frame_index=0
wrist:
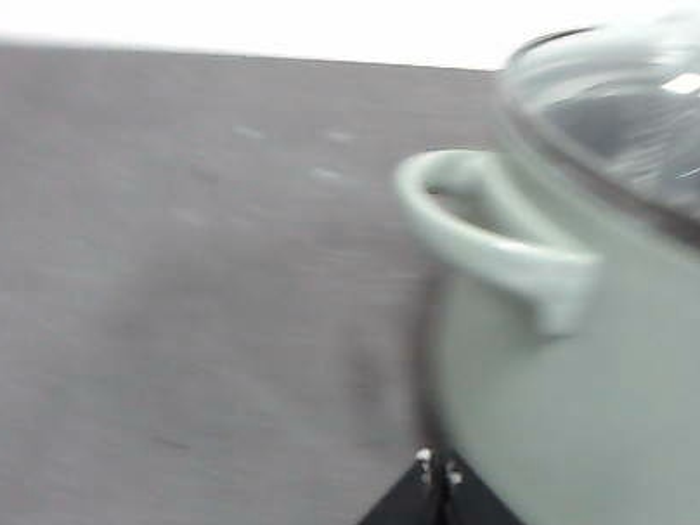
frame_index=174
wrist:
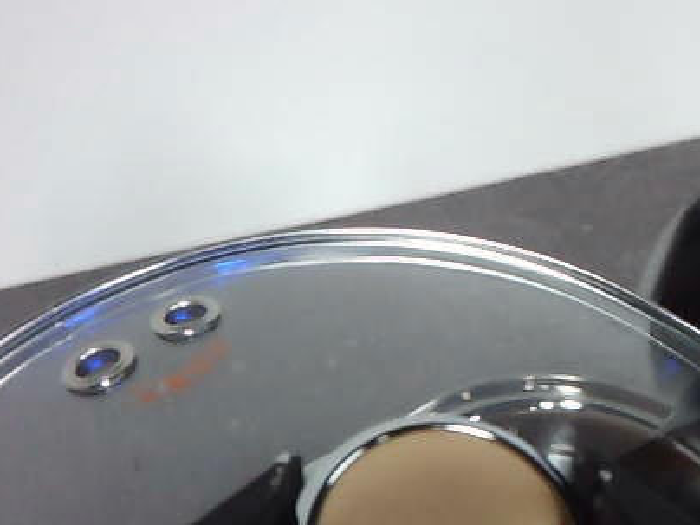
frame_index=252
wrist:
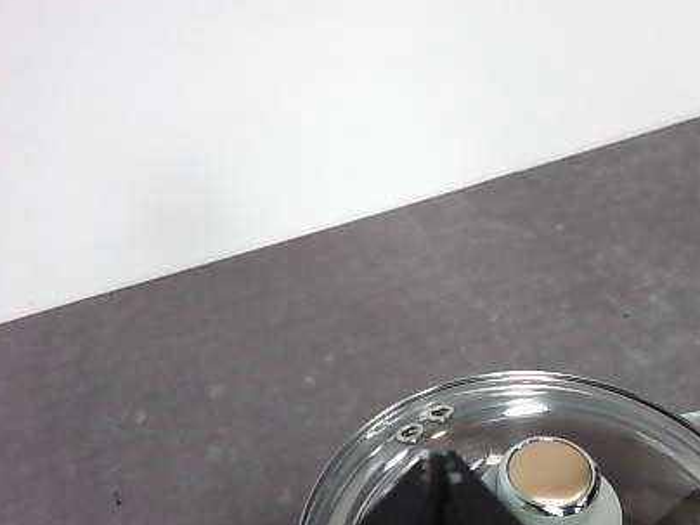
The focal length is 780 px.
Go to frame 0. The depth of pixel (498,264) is 20.2 centimeters.
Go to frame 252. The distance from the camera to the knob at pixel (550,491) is 33.4 centimeters.
